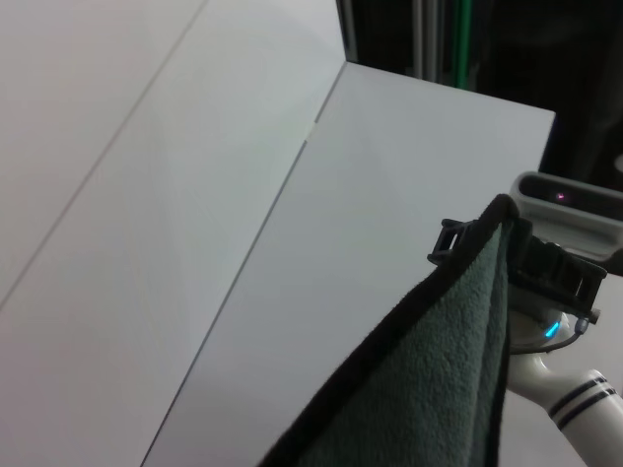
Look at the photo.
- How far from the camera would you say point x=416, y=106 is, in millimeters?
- Approx. 1092 mm
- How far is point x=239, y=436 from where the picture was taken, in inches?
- Approx. 33.1 in
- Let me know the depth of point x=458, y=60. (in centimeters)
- Approx. 287.7 cm
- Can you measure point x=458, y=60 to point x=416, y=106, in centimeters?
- Approx. 194.8 cm
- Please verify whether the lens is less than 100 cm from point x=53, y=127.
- Yes
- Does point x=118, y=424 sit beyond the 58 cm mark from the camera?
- Yes
